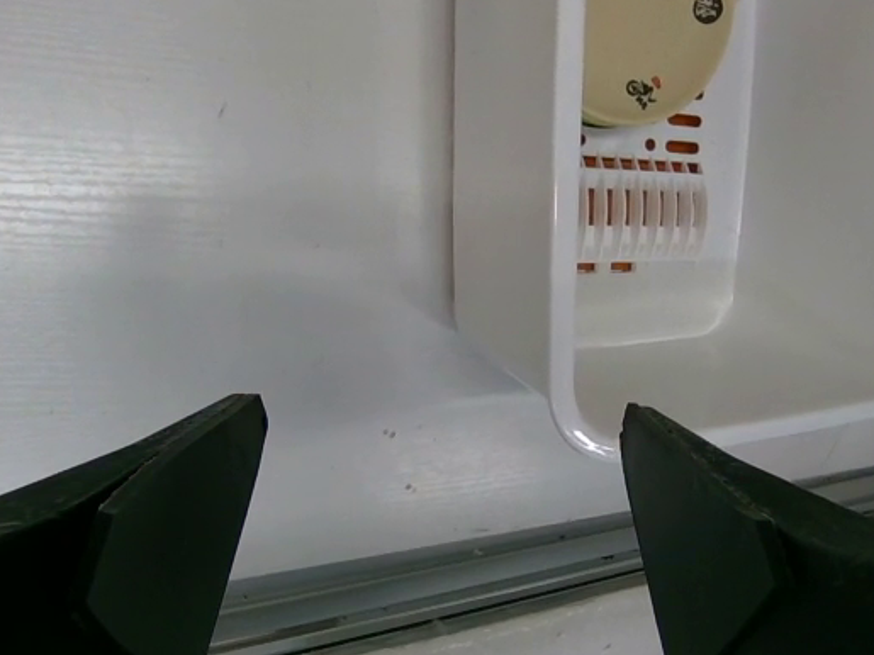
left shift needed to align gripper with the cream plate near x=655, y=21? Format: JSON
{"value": false}
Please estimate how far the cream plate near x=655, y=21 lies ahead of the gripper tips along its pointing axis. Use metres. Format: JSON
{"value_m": 0.312}
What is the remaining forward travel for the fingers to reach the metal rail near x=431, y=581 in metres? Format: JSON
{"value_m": 0.086}
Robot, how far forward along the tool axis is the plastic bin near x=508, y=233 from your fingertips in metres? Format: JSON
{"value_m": 0.157}
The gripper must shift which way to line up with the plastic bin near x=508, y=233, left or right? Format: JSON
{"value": "right"}
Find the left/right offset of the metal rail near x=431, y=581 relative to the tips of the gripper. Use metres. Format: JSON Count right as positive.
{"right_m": -0.018}
